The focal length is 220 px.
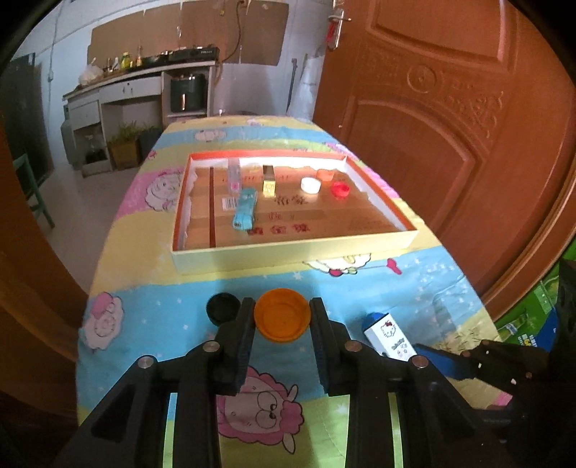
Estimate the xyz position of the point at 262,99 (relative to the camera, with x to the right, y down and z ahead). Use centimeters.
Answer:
(-19.1, -129.9, 165.7)

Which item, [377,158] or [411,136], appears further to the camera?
[377,158]

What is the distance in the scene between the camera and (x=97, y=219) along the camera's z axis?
96.1cm

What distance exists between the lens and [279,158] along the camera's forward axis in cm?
37.9

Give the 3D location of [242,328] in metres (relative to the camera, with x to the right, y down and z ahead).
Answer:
(-0.018, 0.036, 0.092)

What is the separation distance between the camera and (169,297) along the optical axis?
0.18 metres

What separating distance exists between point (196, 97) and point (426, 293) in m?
1.67

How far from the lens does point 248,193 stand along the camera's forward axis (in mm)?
292

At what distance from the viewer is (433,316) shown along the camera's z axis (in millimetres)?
210

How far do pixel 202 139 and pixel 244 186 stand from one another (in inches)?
10.30

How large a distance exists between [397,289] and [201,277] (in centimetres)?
21.6

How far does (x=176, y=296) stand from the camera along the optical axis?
0.19 metres

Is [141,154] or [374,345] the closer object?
[374,345]

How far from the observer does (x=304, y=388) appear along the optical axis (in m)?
0.15

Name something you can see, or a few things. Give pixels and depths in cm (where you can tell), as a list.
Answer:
- wooden door (450,126): 39.2 cm
- green carton (533,317)
- gold box (268,182): 31.4 cm
- light-blue box (245,211): 25.9 cm
- kitchen counter (136,74)
- red cap (340,190): 33.6 cm

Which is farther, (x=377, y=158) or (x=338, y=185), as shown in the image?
(x=377, y=158)

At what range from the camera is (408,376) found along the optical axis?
0.06 meters

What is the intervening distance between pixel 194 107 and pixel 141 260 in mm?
1519
